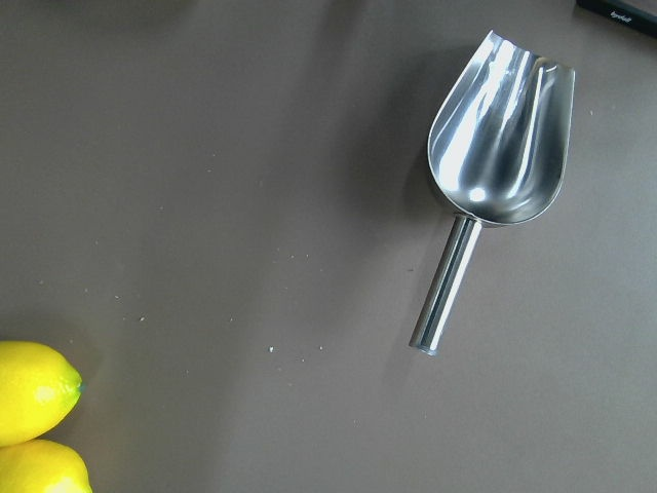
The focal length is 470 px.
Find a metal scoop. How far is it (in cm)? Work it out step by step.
Location: (500, 128)
Edges: (410, 344), (541, 56)
Span in pixels = sqrt((541 - 410)^2 + (344 - 56)^2) = 316 px
Physical span: about 23.4 cm
Distance = focal length * physical span / span in pixels = 470 * 23.4 / 316 = 34.8 cm
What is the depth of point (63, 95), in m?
0.348
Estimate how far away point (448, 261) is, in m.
0.315
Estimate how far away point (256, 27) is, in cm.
35.5
